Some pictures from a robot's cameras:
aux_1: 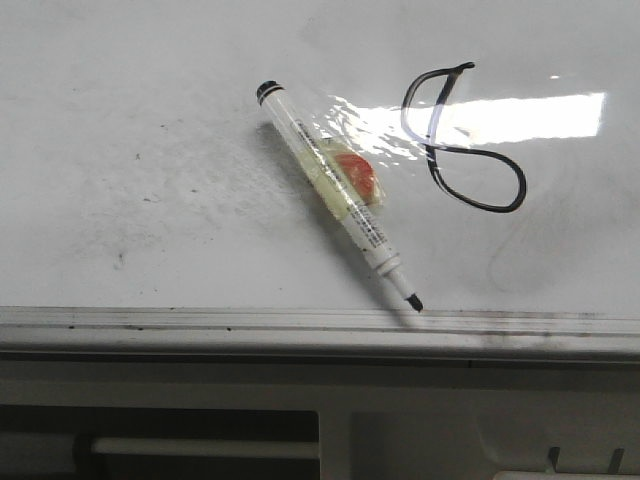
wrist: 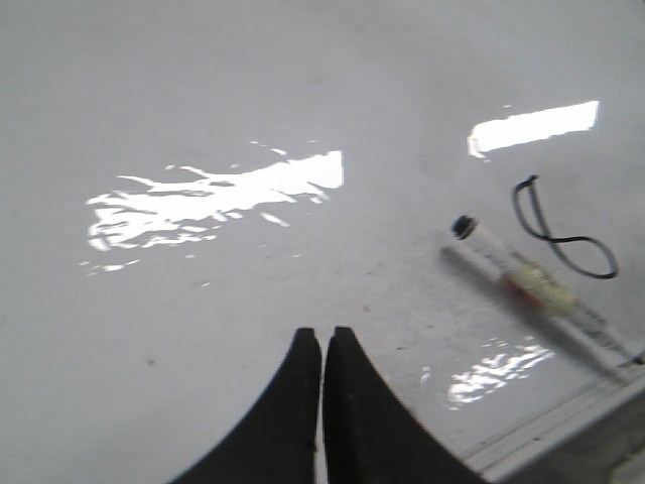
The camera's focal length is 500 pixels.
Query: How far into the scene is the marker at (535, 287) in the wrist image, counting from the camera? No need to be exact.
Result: 303 mm.
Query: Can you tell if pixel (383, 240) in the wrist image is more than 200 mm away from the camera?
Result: Yes.
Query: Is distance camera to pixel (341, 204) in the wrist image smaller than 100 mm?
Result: No.
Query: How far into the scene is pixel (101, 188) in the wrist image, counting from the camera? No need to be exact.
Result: 247 mm.
